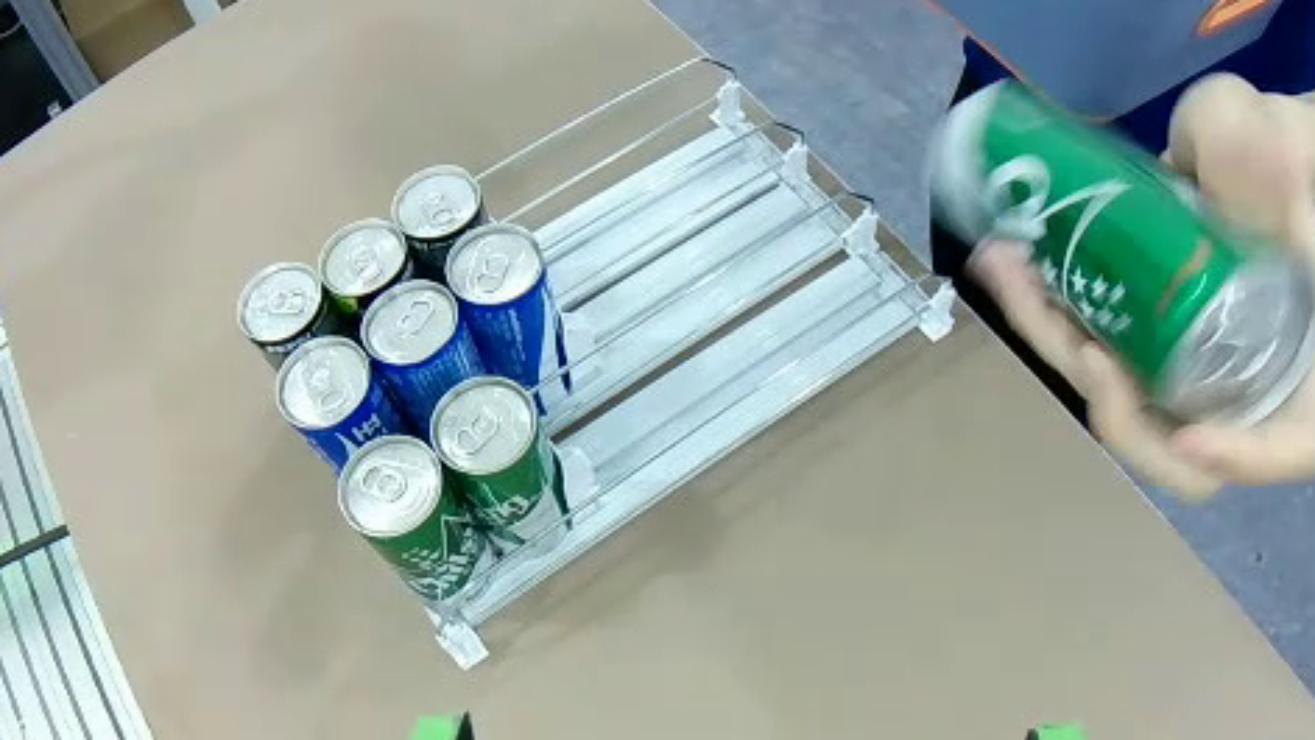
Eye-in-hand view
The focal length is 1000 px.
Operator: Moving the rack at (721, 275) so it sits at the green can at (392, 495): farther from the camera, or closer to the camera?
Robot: closer
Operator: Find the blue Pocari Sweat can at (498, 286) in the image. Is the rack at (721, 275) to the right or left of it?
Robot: right
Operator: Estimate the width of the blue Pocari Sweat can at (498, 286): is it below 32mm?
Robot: no
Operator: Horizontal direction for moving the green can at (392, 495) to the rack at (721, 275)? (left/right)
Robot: right
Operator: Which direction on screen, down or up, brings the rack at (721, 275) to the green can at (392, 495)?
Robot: down
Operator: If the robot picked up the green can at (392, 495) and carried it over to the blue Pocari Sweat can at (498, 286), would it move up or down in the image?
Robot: up
